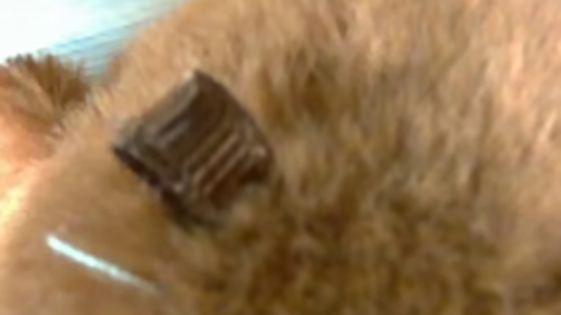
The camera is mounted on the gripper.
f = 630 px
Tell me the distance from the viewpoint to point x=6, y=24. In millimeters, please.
179
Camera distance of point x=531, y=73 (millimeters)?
76
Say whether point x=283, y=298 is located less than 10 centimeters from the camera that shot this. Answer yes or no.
yes
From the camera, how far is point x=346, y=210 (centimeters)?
6.9
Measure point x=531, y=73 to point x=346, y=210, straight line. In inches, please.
1.1
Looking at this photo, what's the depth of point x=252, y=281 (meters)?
0.065
